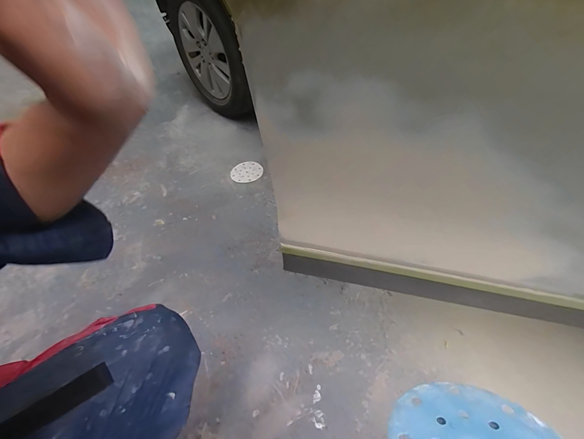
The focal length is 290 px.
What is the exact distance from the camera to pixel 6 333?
888mm

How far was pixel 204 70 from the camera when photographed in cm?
152.4

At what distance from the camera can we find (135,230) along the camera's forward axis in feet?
3.683

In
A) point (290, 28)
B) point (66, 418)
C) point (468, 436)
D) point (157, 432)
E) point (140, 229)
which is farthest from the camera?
point (140, 229)

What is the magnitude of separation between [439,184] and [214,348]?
0.740m

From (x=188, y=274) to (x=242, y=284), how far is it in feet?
0.636

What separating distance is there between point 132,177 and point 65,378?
3.501 ft

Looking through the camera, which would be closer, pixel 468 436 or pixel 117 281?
pixel 468 436

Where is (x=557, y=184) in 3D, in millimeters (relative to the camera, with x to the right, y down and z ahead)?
(236, -31, 260)

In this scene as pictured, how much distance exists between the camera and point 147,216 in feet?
3.817

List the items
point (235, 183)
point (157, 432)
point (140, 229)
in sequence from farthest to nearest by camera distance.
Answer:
1. point (235, 183)
2. point (140, 229)
3. point (157, 432)

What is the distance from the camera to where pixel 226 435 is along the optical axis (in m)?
0.681

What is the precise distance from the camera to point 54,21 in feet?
0.443

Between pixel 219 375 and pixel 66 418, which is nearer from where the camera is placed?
pixel 66 418

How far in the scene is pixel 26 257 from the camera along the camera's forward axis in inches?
10.45

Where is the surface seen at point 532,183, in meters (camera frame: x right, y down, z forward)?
(0.220, -0.033, 0.268)

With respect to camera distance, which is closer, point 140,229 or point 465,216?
point 465,216

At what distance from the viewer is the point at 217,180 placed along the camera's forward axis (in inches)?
50.17

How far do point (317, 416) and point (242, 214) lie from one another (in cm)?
70.9

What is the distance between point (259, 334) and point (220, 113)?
1.232m

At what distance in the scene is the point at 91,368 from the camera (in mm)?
410

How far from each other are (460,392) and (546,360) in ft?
1.899

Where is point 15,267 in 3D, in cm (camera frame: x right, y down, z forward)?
(-94.9, 16.6, 100.6)
